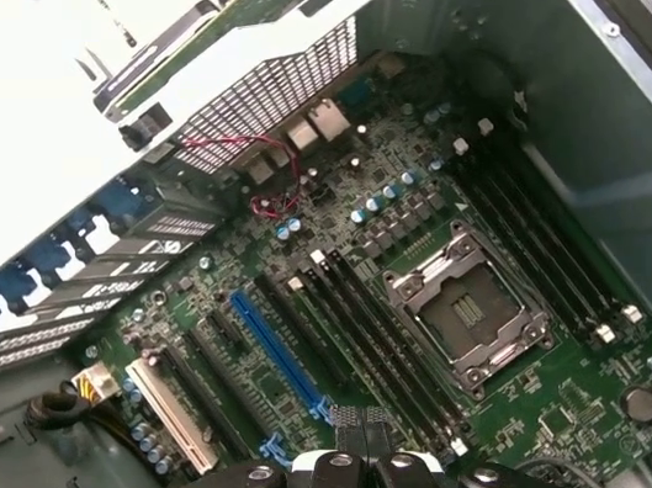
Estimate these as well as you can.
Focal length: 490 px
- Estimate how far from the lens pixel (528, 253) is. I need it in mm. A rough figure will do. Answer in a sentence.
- The distance between the lens and pixel (528, 253) is 315 mm.
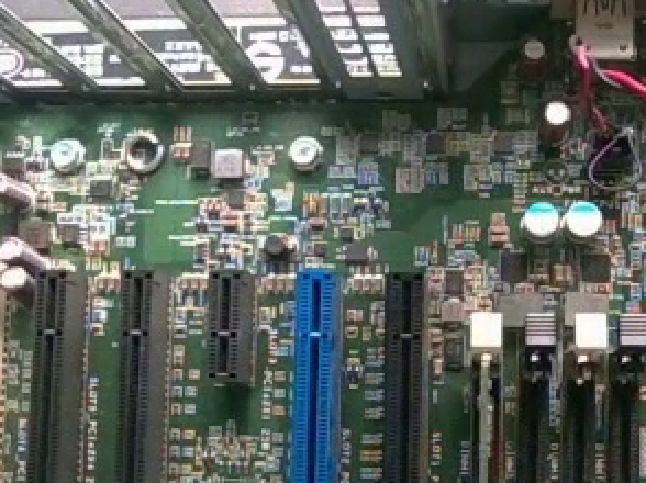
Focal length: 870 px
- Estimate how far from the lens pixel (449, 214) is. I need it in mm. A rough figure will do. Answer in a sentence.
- The distance between the lens and pixel (449, 214) is 204 mm.
